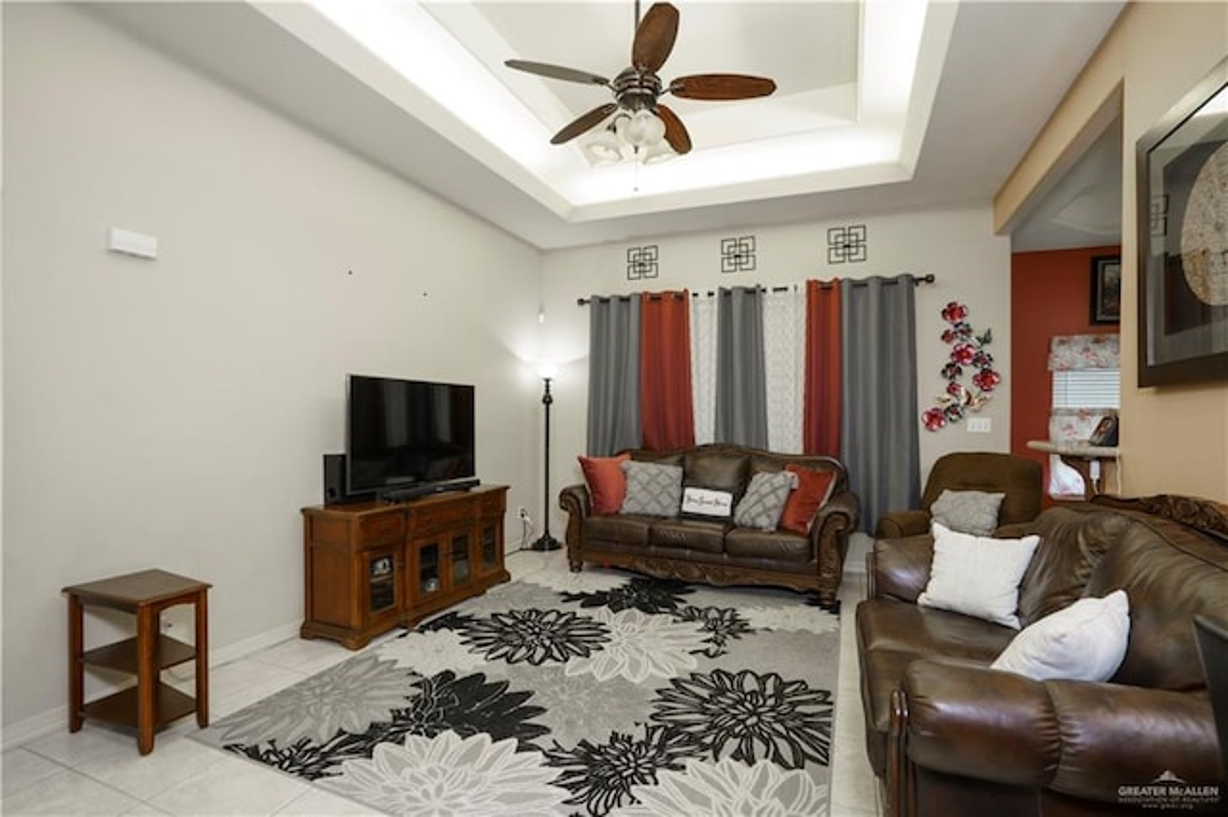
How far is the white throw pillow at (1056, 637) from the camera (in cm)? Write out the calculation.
Edge pixels: (992, 662), (1123, 661)
Actual size ≈ 31.3 cm
Size in the image = √((1123 − 992)² + (662 − 661)²) = 131 px
Focal length ≈ 600 px
Depth = focal length × actual size ÷ size in the image = 600 × 31.3 ÷ 131 = 143.4 cm
